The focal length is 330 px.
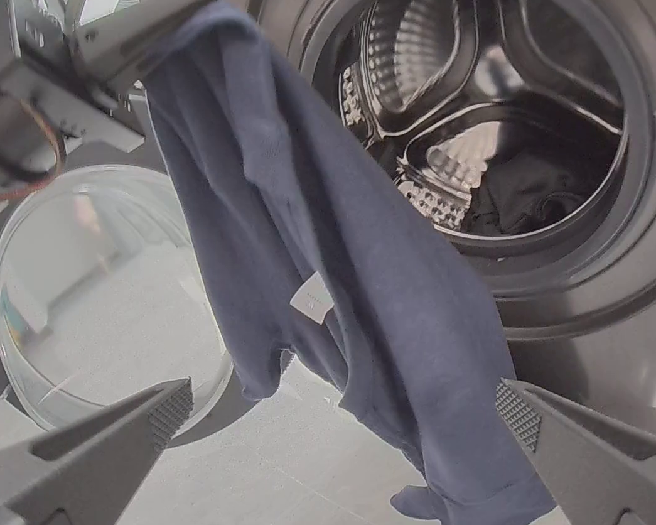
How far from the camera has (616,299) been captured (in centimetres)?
23.6

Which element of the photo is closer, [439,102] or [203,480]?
[439,102]

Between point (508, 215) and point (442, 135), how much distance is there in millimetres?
238

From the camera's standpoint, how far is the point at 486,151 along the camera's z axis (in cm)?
49.3

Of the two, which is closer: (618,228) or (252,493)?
(618,228)

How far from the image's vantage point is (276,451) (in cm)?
63.4

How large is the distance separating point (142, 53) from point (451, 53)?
45.6 cm

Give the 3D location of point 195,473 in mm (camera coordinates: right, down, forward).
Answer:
(-302, 492, 660)

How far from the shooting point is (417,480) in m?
0.472

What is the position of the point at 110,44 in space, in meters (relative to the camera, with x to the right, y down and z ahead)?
(-0.112, -0.106, 0.123)

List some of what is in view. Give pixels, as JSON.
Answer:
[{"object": "hanging garment", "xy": [337, 265]}]

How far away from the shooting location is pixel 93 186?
0.274 metres

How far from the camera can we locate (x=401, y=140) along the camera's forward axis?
57.8 cm

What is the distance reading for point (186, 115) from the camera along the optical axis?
162 millimetres

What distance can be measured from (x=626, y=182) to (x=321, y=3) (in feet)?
0.915

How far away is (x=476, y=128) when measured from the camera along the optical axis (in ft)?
1.576

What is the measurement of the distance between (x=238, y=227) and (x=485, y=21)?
1.483 feet

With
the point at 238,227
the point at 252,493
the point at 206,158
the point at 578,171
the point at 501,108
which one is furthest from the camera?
the point at 252,493
